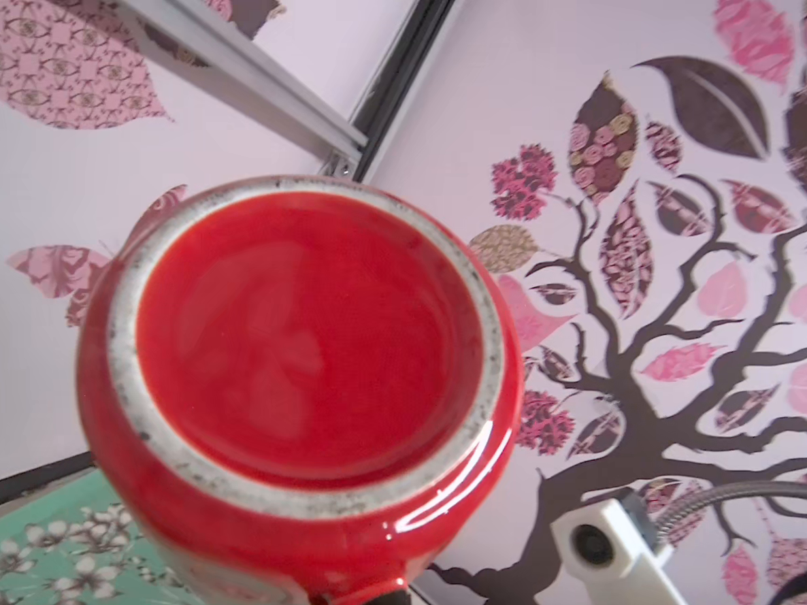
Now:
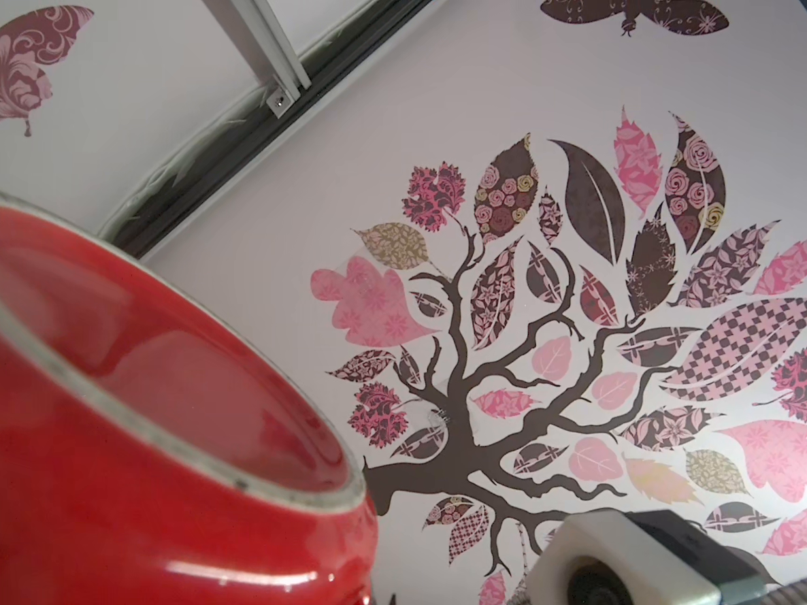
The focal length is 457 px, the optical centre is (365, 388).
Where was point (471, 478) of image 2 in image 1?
[667, 454]
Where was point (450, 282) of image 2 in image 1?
[571, 260]
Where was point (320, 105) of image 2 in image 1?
[380, 154]
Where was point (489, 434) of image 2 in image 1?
[673, 401]
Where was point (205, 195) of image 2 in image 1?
hidden
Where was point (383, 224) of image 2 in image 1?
[479, 234]
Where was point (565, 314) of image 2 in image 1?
[721, 240]
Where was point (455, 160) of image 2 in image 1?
[533, 139]
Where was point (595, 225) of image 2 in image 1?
[725, 128]
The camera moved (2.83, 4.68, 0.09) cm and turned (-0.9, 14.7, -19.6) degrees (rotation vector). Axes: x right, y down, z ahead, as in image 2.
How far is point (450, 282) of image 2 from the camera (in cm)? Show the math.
In image 1: (571, 260)
Lens distortion: small, but non-square pixels can throw off triangulation
Estimated depth ≈ 61.8 cm
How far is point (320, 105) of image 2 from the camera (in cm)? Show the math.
In image 1: (380, 154)
Lens distortion: small, but non-square pixels can throw off triangulation
Estimated depth ≈ 62.0 cm
